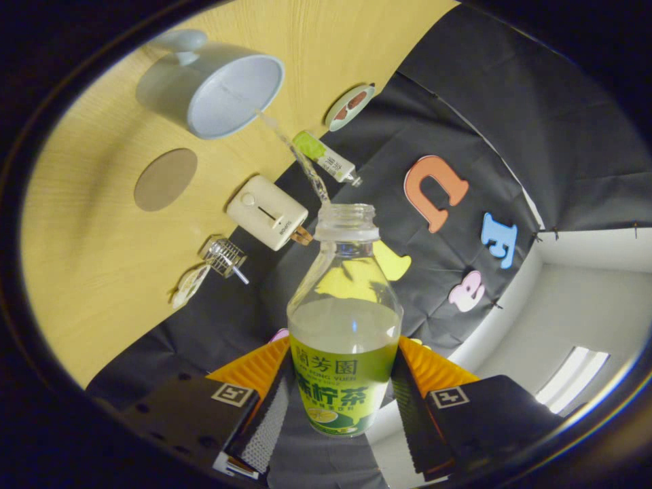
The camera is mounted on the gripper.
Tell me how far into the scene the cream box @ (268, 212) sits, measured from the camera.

Maybe 47.4 centimetres.

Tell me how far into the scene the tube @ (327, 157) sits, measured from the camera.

Maybe 50.9 centimetres.

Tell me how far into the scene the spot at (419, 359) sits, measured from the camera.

Maybe 9.6 centimetres.

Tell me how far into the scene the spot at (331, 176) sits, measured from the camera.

Maybe 74.6 centimetres.

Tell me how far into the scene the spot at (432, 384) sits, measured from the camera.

Maybe 7.2 centimetres.

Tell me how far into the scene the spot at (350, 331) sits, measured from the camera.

Maybe 9.3 centimetres.

